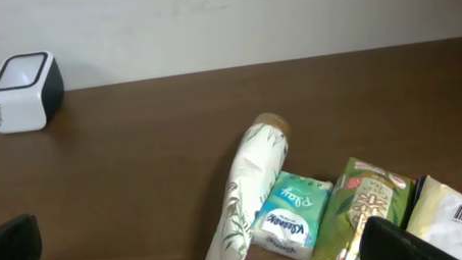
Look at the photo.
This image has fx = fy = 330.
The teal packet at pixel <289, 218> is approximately 0.05 metres in width.
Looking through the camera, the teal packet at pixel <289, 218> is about 0.27 metres away.
